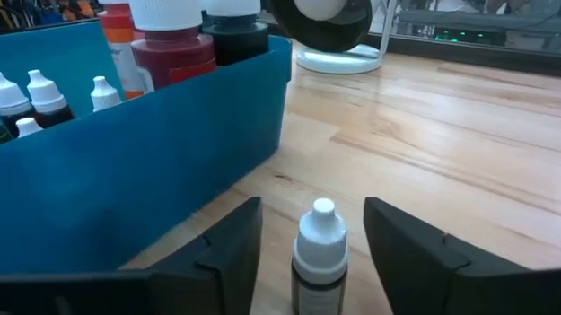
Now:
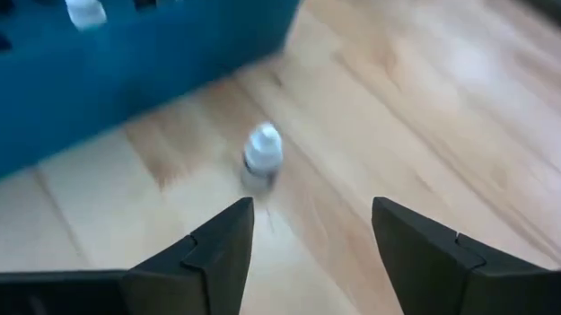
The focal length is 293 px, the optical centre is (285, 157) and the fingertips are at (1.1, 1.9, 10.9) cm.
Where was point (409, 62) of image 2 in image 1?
[411, 122]
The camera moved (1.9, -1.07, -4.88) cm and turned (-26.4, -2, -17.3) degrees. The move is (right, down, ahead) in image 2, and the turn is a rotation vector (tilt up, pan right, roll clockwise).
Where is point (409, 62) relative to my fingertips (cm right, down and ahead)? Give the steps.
In image 1: (411, 122)
Lens distortion: small
Corrected for the turn = (411, 122) rotated by (26.4, 2, 17.3) degrees = (471, 18)
Disparity in x = 471 - 409 = 62 px
Pixels from centre = 471 - 285 = 186 px
Depth = (focal length × move right - pixels from centre × move ahead) / disparity = (293 × 1.9 - 186 × (-4.88)) / 62 = (556.7 - (-907.68)) / 62 = 1464.38 / 62 = 23.6 cm
Right of the camera ≈ 10.1 cm
Down from the camera ≈ -7.7 cm
Offset = (right, down, depth) - fingertips = (10.1, -7.7, 23.6) - (1.1, 1.9, 10.9) = (9.0, -9.6, 12.7) cm
Between the fingers? no
